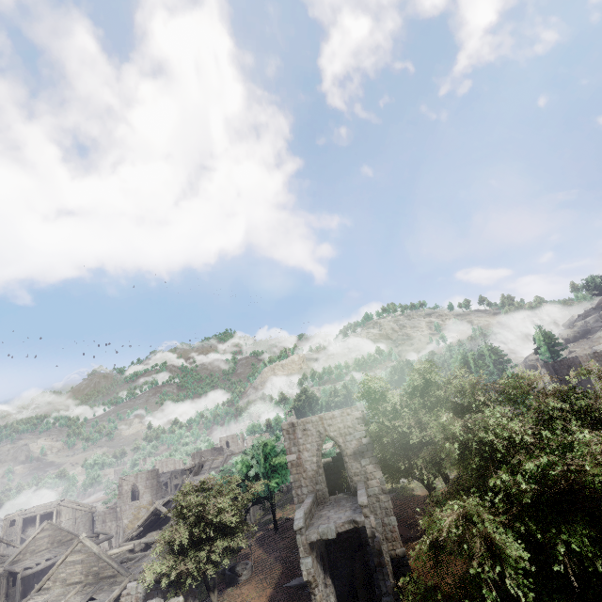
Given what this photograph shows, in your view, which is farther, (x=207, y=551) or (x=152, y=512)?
(x=152, y=512)

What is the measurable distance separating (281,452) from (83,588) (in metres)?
17.8

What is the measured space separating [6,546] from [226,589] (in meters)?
54.1

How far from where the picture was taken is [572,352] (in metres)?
77.1

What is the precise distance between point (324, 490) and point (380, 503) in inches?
140

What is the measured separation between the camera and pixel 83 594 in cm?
2217

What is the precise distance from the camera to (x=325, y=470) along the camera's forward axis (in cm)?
2509

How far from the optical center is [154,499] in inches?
2076

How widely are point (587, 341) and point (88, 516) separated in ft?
393

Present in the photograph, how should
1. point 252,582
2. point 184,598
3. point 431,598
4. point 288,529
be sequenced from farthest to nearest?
point 288,529, point 252,582, point 184,598, point 431,598

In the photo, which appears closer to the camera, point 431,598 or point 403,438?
point 431,598

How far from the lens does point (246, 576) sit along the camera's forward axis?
22.0 m

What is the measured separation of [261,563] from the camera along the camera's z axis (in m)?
23.7

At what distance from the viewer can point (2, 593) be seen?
3158 cm

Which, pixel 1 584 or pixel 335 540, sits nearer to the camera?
pixel 335 540

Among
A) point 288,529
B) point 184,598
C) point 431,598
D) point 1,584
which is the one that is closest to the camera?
point 431,598

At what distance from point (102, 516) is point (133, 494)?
5102 millimetres

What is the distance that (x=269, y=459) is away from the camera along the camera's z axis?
102ft

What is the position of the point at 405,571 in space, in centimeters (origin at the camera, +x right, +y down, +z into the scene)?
(614, 1582, 1761)

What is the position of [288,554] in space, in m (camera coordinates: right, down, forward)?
(-1.01, 20.17, 23.95)

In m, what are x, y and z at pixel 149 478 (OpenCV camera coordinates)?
(-26.73, 31.20, 52.97)

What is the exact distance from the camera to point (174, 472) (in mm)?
77938

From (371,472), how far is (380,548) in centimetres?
558
